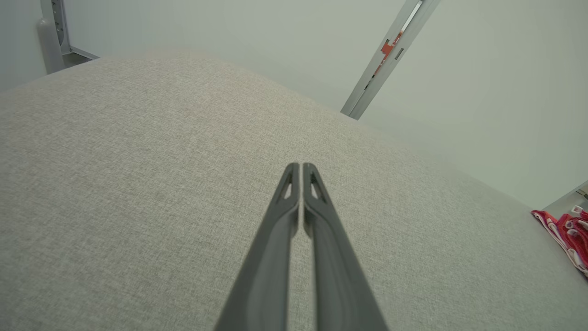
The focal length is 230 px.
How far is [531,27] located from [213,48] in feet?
2.96

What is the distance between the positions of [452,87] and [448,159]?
28.4 centimetres

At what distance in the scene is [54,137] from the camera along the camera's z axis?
181 millimetres

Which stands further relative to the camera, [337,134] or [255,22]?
[255,22]

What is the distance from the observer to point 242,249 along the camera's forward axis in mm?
175

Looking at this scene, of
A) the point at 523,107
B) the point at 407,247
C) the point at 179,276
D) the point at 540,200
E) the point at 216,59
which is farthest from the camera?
the point at 540,200

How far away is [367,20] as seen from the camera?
616mm

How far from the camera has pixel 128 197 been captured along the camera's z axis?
170 millimetres

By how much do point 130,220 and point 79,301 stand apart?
5.3 cm

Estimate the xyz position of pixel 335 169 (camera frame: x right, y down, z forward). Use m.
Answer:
(0.053, 0.015, 0.285)

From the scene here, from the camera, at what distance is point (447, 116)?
74.2 cm

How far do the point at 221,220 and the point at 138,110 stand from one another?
0.519 feet

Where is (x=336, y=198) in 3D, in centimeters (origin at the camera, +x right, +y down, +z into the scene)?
(4.7, 4.5, 24.8)

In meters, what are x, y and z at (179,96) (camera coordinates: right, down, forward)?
(-0.143, -0.077, 0.281)

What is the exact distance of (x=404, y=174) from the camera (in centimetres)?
34.9

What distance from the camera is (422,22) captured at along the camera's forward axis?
599mm

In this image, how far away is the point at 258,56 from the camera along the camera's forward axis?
705 millimetres

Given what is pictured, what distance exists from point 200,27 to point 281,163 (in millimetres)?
640

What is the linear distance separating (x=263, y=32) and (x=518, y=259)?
752 millimetres

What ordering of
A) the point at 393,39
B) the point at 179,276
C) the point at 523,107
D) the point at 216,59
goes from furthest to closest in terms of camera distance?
1. the point at 523,107
2. the point at 393,39
3. the point at 216,59
4. the point at 179,276

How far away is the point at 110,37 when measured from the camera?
0.71m

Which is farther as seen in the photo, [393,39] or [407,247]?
[393,39]

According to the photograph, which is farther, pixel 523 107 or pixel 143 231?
pixel 523 107
